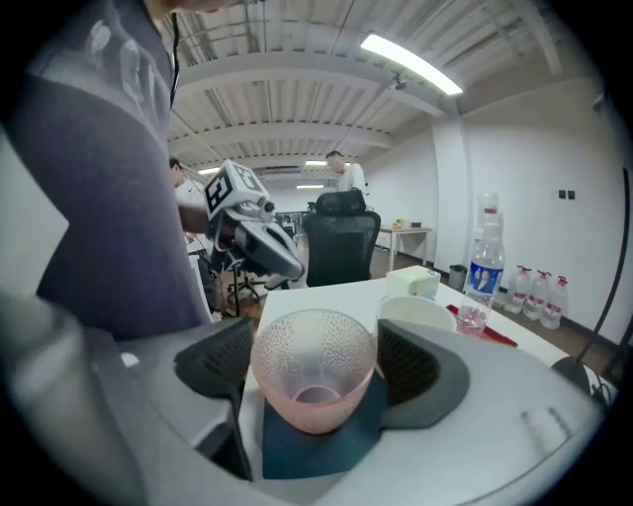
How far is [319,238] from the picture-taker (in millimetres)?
1017

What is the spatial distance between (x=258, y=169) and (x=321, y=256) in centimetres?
461.2

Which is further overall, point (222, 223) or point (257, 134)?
point (257, 134)

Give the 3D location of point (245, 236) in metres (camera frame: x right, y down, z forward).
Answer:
(-0.091, -0.015, 0.189)

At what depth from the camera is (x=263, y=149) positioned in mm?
3500

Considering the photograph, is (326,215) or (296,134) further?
(296,134)

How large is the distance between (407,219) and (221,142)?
4.265m

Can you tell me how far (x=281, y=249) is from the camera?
0.190 m

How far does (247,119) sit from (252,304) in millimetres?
3318

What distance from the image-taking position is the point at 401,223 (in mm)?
2824

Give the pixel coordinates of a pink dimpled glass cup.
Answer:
(315, 376)

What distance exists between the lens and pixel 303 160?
407.9cm

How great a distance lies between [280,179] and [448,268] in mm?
5028

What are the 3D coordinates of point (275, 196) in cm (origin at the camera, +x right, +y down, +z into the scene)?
(-130.9, -175.0, 482.4)

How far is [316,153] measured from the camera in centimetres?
402.0

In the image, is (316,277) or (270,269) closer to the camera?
(270,269)

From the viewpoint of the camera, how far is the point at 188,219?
226 millimetres

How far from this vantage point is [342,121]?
2496mm
